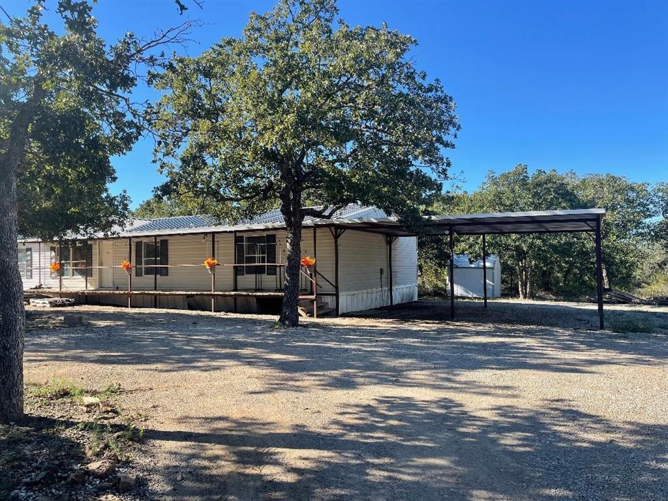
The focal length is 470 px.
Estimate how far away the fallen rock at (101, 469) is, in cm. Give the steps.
Edge pixels: (86, 468), (116, 468)
True size ~ 21.8 cm
Size in pixels = 116 - 86 = 30 px
Depth = focal length * true size / size in pixels = 470 * 21.8 / 30 = 341.5 cm
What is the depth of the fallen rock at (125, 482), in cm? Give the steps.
Edge pixels: (115, 482), (136, 482)
True size ~ 14.0 cm
Size in pixels = 136 - 115 = 21 px
Depth = focal length * true size / size in pixels = 470 * 14.0 / 21 = 313.3 cm
